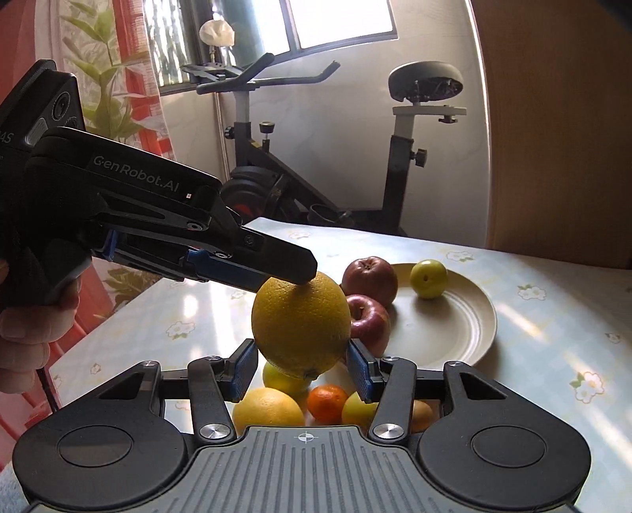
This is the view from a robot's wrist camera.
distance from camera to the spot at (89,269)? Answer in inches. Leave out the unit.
26.1
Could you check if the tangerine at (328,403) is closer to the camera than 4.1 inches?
Nope.
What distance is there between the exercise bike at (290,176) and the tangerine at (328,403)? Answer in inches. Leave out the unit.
34.7
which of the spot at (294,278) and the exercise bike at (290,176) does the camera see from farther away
exercise bike at (290,176)
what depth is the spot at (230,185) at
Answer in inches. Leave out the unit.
43.7
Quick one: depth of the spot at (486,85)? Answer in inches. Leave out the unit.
12.3
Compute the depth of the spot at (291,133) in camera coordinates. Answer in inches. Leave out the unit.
47.1
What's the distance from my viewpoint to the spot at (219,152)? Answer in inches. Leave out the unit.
53.2
